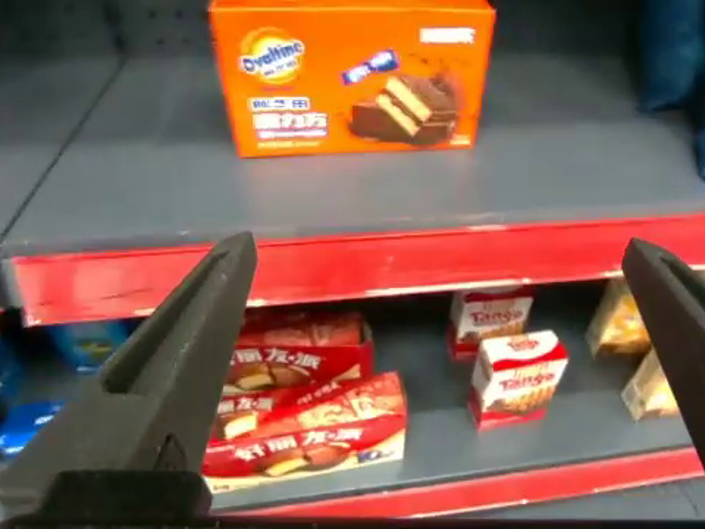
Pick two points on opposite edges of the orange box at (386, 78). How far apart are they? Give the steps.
Actual size ≈ 17.8 cm
Endpoints: (222, 78), (483, 78)
Size in the image = 483 - 222 = 261 px
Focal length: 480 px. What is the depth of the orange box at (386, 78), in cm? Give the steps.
Depth = focal length * actual size / size in the image = 480 * 17.8 / 261 = 32.7 cm
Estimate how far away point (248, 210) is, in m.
0.31
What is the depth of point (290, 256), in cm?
29.7
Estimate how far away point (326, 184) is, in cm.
33.2
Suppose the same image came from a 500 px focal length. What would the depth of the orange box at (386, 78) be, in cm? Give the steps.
Depth = focal length * actual size / size in the image = 500 * 17.8 / 261 = 34.1 cm
